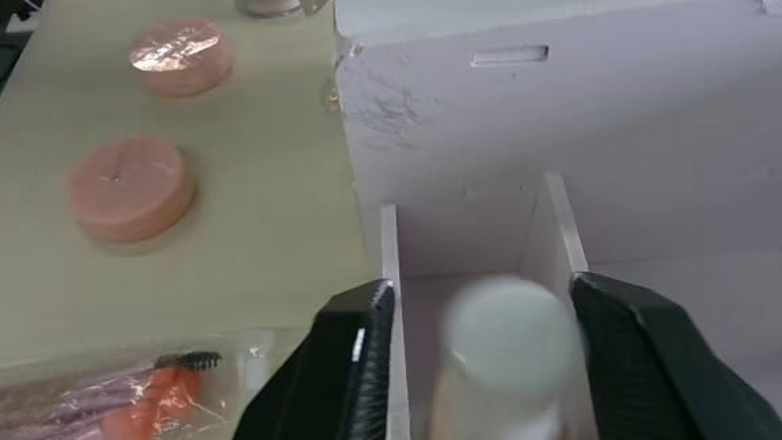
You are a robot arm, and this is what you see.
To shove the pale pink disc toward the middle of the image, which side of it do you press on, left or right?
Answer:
left
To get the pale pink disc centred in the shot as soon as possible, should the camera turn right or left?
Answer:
left
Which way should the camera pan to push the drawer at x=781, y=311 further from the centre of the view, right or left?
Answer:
left
